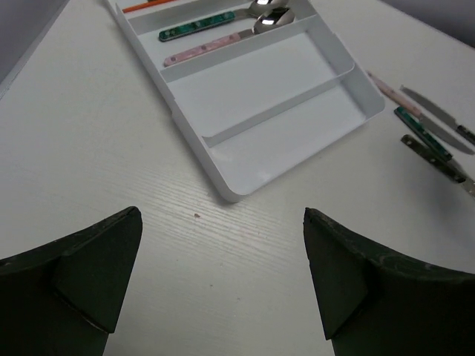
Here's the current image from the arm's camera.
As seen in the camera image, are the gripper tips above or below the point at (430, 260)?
above
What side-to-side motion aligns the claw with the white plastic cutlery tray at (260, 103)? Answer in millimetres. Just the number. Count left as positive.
-42
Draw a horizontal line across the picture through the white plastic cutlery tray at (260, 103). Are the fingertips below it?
yes
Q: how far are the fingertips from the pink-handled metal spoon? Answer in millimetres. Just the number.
380
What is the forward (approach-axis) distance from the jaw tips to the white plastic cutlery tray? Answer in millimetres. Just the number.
254
